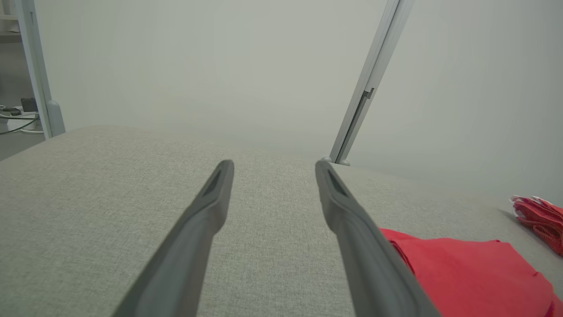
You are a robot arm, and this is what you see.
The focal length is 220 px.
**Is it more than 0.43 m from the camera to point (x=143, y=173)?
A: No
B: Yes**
A

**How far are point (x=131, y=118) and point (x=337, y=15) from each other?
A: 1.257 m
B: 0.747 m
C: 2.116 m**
B

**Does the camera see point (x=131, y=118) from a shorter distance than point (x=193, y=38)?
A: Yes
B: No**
B

